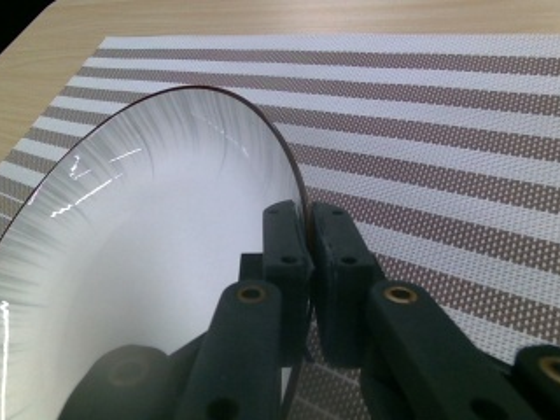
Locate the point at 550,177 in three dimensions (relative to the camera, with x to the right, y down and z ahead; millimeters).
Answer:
(102, -12, 145)

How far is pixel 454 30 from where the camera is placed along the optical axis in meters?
0.200

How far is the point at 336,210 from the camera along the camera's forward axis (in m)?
0.103

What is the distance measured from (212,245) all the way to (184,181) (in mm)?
34

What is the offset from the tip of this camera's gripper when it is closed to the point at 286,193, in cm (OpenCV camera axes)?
(-0.3, -1.2, 1.2)

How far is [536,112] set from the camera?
160 mm

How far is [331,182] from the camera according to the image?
17.5cm

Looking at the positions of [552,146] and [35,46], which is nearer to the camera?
[552,146]

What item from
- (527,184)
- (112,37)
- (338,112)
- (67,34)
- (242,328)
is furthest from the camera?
(67,34)

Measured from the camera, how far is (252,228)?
0.151 meters

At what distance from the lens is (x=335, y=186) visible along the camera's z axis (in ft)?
0.570

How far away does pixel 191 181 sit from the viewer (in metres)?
0.174

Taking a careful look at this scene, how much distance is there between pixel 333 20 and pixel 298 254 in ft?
0.673

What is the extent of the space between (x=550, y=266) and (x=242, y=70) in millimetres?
192

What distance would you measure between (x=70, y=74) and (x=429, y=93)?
290mm

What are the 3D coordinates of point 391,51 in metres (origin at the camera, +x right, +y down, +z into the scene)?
(0.060, -0.086, 0.206)

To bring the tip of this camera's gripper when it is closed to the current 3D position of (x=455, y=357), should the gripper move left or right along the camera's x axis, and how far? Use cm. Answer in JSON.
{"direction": "right", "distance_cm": 2.0}

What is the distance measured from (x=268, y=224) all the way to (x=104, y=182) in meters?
0.130

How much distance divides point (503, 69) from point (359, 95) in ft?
0.214

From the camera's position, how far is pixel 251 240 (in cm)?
15.1

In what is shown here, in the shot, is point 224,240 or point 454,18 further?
point 454,18

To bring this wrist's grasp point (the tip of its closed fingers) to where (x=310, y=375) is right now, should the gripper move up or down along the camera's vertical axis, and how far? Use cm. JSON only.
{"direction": "down", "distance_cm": 4.9}

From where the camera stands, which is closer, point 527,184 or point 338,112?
point 527,184

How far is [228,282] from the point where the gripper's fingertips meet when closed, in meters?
0.056

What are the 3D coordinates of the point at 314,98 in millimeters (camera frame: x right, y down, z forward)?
(18, -60, 207)

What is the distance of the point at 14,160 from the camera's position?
0.904 ft

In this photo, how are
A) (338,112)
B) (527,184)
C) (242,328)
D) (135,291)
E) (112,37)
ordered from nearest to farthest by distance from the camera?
(242,328), (527,184), (135,291), (338,112), (112,37)
